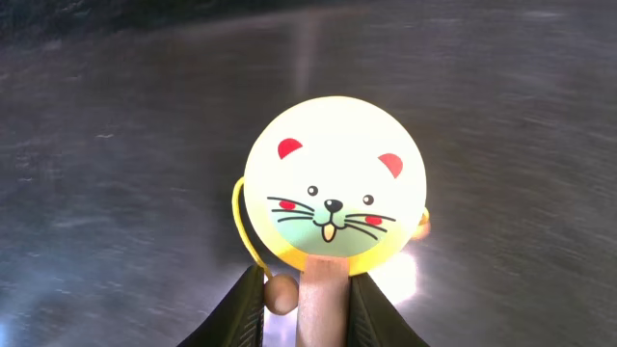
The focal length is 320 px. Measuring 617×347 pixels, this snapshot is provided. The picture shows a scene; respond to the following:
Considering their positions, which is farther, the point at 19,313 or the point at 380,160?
the point at 19,313

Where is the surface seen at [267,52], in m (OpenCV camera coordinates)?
(-0.020, -0.064, 0.162)

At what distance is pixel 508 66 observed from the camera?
0.170 meters

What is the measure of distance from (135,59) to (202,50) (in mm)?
34

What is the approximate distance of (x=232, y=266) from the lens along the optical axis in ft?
0.526

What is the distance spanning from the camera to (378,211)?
0.281 feet

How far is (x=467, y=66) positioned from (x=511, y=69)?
2.5 cm

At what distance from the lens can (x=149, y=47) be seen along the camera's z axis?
0.519ft

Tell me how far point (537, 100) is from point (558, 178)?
44 mm

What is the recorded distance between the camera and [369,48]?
165 millimetres

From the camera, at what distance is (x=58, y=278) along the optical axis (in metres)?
0.155

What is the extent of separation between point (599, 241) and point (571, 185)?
34 millimetres

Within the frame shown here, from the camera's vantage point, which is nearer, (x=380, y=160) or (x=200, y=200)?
(x=380, y=160)

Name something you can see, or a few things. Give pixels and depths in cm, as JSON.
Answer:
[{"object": "round yellow cat-face drum toy", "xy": [334, 196], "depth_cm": 8.5}]

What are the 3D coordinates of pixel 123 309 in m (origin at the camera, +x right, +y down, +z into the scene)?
(-0.092, 0.067, 0.157)

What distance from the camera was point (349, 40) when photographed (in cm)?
16.5

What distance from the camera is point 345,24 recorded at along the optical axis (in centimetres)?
16.5
